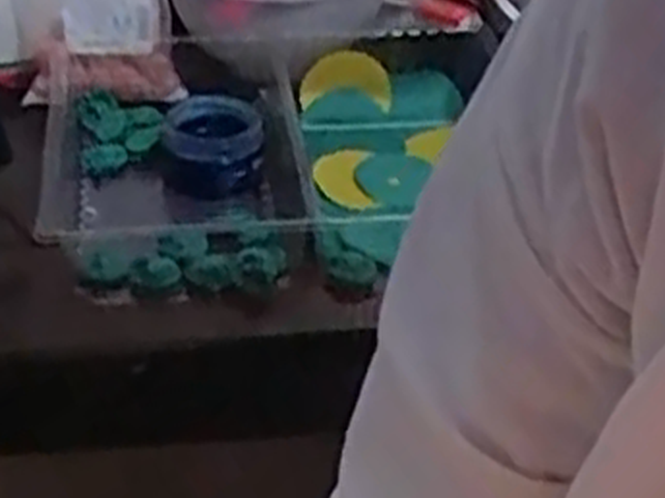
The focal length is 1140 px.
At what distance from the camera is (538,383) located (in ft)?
0.927

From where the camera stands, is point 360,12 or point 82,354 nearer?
point 82,354

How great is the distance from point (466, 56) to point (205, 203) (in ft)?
0.710

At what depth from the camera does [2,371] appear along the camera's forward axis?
0.559 metres

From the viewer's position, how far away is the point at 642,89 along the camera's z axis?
231 mm

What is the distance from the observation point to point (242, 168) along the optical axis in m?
0.670

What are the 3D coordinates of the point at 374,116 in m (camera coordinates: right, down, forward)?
(0.026, -0.084, 0.742)

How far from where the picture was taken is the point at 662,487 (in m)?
0.237

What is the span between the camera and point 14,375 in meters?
0.558

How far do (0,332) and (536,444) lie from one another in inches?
16.94

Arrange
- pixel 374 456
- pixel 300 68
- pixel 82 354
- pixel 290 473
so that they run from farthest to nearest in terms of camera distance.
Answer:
pixel 290 473
pixel 300 68
pixel 82 354
pixel 374 456

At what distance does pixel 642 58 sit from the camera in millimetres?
232

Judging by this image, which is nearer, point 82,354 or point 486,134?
point 486,134

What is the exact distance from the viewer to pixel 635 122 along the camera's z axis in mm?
233

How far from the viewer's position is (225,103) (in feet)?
2.334

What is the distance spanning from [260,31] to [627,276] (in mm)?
507

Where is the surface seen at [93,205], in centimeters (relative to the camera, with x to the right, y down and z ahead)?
(-14.2, -2.6, 67.1)

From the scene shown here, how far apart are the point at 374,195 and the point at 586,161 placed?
442 millimetres

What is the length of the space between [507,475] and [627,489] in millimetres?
54

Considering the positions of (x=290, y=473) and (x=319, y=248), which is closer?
(x=319, y=248)

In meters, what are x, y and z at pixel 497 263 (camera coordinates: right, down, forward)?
(0.041, 0.004, 0.287)

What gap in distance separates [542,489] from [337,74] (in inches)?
19.18

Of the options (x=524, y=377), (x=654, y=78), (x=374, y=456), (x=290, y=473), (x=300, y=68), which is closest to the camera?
(x=654, y=78)
